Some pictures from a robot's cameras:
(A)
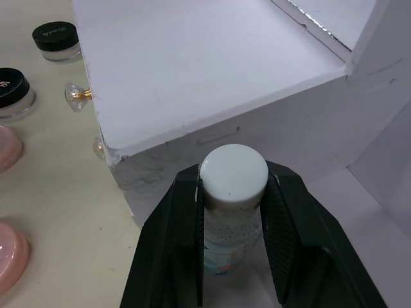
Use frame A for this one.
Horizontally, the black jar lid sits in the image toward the left.
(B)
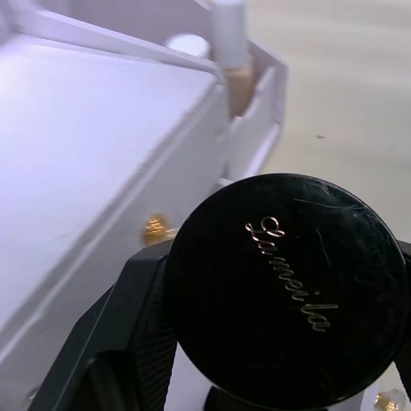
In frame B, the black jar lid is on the right.
